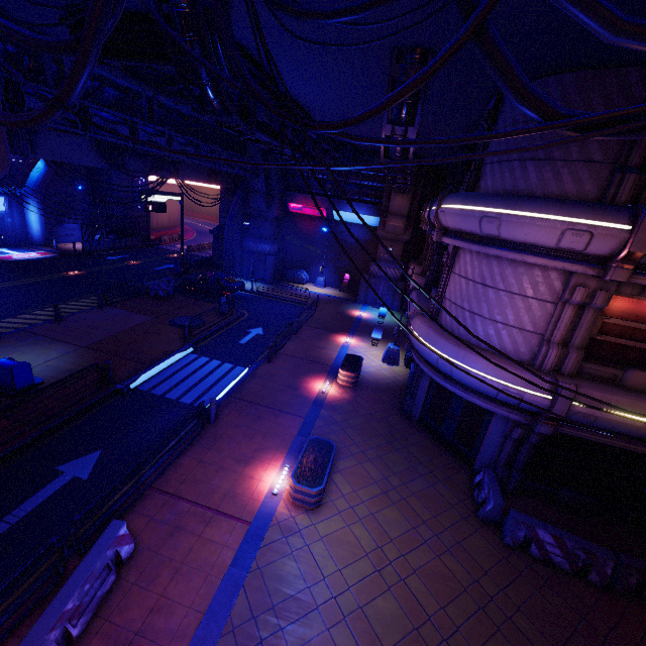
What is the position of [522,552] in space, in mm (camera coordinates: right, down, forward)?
(5690, 6554, 9219)

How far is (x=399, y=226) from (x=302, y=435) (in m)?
21.1

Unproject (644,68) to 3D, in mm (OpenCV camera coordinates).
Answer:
(7407, -5872, 7441)

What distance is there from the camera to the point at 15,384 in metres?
12.1

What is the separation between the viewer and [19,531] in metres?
7.97

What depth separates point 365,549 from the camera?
862 centimetres

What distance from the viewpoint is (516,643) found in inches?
282

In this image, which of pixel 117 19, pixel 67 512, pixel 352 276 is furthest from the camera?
pixel 352 276

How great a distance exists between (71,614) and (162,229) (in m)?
48.1

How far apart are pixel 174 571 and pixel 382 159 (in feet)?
44.5

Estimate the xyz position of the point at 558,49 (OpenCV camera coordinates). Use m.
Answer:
(5.72, -6.63, 7.84)

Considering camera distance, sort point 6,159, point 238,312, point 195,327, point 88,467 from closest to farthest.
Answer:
1. point 6,159
2. point 88,467
3. point 195,327
4. point 238,312

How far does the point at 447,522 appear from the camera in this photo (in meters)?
9.78

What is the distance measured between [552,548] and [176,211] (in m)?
56.2

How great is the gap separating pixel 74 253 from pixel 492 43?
130ft

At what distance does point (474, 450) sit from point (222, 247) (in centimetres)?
3098

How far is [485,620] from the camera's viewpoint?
24.6 ft

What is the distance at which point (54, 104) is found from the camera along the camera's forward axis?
4098 millimetres

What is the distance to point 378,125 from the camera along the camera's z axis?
57.6 ft

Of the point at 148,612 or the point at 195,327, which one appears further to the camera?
the point at 195,327

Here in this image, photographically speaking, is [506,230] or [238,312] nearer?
[506,230]

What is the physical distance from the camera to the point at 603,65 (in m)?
8.20

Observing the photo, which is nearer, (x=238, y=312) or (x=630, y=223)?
(x=630, y=223)
